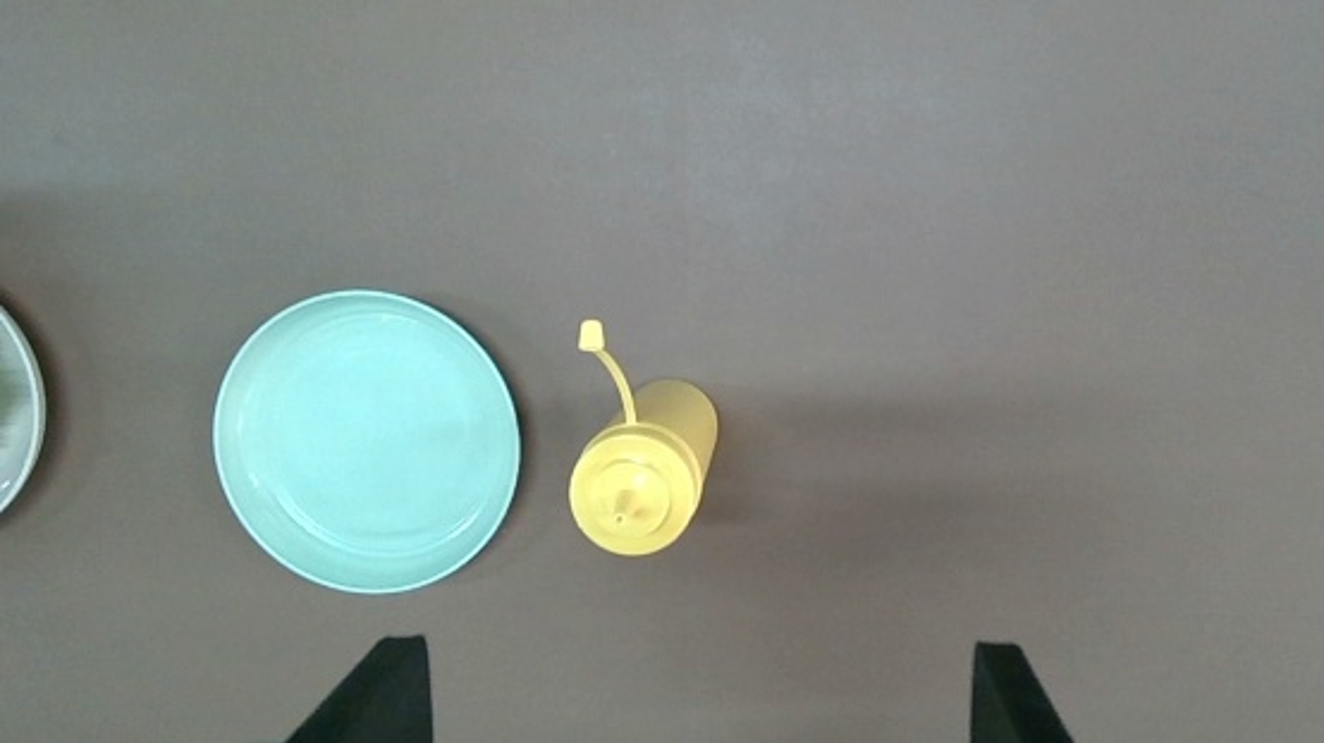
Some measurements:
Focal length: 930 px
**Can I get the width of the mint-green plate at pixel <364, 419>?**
19.8 cm

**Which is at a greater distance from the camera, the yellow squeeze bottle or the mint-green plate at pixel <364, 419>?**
the mint-green plate

